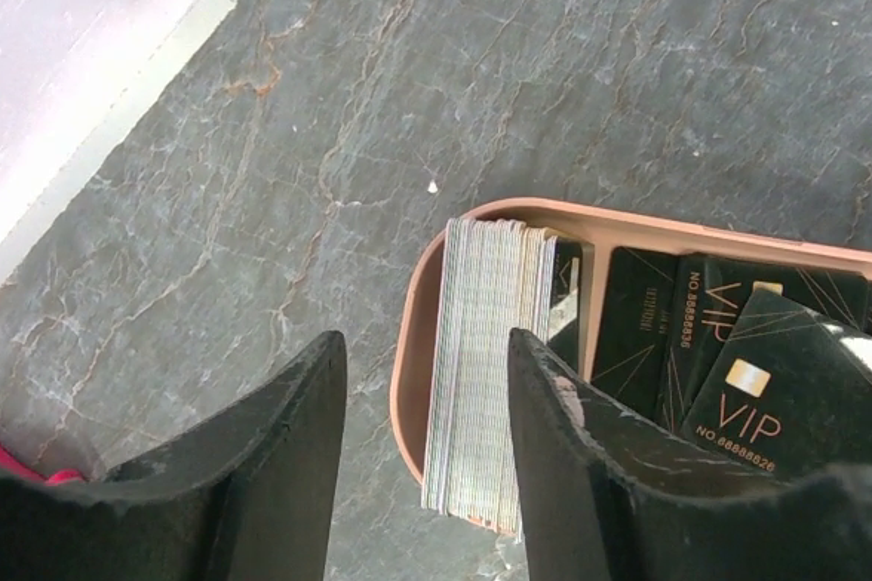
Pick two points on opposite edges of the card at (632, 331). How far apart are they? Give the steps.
Actual span ≈ 2.2 cm
Opposite edges: (599, 326), (666, 337)
Apparent span = √((666 − 599)² + (337 − 326)²) = 68 px
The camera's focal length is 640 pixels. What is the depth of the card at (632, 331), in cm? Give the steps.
Depth = focal length × actual span ÷ apparent span = 640 × 2.2 ÷ 68 = 20.7 cm
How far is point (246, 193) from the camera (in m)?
0.275
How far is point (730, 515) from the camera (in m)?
0.043
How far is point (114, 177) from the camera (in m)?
0.298
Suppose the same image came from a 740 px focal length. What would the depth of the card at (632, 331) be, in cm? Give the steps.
Depth = focal length × actual span ÷ apparent span = 740 × 2.2 ÷ 68 = 23.9 cm
